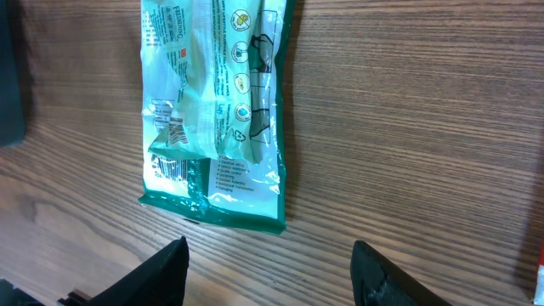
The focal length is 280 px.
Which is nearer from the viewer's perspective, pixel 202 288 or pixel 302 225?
pixel 302 225

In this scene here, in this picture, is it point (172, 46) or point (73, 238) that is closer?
point (172, 46)

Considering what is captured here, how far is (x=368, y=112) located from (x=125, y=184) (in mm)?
249

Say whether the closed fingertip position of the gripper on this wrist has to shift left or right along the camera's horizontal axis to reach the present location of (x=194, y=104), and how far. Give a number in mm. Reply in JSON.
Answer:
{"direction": "left", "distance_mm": 50}

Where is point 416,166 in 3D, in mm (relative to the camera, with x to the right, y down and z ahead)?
(92, 9, 173)

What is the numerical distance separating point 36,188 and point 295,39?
1.277 ft

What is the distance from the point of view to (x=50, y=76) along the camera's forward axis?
30.3 cm

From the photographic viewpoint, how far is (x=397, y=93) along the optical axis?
169 mm

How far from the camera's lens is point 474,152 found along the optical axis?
0.521 feet

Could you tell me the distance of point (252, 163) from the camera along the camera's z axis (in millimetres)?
202

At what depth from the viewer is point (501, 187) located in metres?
0.157

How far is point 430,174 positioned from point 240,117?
12.5 centimetres

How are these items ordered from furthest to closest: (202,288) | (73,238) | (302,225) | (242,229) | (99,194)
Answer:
(73,238) → (99,194) → (202,288) → (242,229) → (302,225)

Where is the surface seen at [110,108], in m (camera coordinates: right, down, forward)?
(-0.160, -0.044, 0.274)

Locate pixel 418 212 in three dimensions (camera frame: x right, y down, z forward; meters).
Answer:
(0.097, 0.039, 0.177)

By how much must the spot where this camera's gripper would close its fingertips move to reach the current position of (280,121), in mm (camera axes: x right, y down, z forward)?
(8, -56, 97)

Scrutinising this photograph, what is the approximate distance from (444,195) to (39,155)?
0.435m

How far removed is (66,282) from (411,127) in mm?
467

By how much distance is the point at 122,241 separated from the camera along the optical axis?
30.9 cm

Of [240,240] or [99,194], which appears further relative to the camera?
[99,194]

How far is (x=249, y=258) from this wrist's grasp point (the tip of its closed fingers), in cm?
15.8

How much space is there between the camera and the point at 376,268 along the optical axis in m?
0.073

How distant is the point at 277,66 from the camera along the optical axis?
0.184m

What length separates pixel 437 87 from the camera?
0.525 ft

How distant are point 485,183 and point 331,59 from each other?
4.67 inches

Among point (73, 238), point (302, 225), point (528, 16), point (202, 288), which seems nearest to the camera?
point (528, 16)

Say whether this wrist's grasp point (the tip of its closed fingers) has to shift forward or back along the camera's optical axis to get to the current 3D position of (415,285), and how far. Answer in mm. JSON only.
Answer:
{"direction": "back", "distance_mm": 30}
